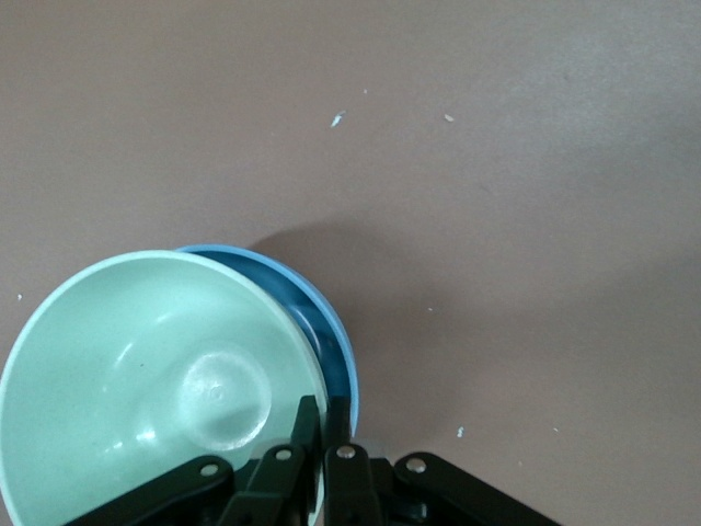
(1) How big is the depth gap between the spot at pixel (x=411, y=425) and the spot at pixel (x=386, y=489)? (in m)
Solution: 0.122
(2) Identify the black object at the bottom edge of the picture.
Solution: It is the robot's or hand-held tool's gripper.
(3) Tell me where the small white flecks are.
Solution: On the brown surface
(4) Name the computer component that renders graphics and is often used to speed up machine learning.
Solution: The GPU
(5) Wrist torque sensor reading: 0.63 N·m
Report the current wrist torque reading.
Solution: 0.63 N·m
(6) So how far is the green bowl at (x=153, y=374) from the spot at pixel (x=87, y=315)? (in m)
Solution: 0.044
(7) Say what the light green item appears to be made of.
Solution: It seems to be made of smooth, shiny plastic.
